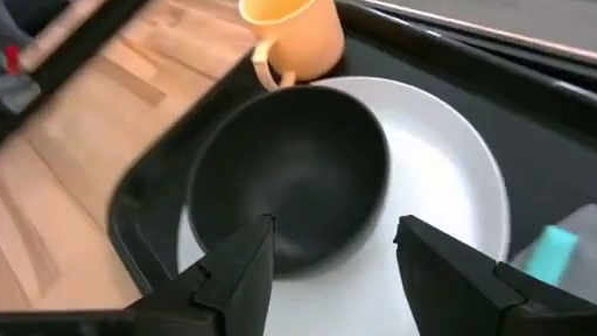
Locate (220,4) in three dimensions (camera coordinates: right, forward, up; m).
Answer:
(-0.109, 0.541, 0.232)

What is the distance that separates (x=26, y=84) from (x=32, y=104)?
0.031 metres

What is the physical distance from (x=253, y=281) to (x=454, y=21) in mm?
376

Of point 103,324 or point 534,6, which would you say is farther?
point 534,6

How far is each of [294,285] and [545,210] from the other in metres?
0.194

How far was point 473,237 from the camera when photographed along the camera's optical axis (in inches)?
10.57

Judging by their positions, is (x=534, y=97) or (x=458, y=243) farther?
(x=534, y=97)

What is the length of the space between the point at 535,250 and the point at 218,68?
0.387 meters

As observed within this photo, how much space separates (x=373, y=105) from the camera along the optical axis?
1.144ft

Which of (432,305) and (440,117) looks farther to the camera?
(440,117)

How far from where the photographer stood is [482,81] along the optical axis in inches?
13.05

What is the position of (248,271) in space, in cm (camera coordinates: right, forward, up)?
(-0.9, 7.3, -2.0)

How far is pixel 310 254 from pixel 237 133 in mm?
112

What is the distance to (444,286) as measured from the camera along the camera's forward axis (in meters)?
0.078

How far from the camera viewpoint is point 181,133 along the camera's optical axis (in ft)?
1.368

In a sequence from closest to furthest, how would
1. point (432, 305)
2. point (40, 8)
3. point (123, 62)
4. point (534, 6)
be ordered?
point (432, 305), point (123, 62), point (534, 6), point (40, 8)

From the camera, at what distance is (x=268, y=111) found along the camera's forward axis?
1.011 feet

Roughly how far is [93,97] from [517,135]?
1.722 ft

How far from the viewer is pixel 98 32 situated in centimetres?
59.7

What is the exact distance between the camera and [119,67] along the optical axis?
1.809ft

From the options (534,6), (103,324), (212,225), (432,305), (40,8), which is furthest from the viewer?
(40,8)

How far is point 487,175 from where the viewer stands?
10.91 inches

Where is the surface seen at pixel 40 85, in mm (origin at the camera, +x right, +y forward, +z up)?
(-380, 564, 121)
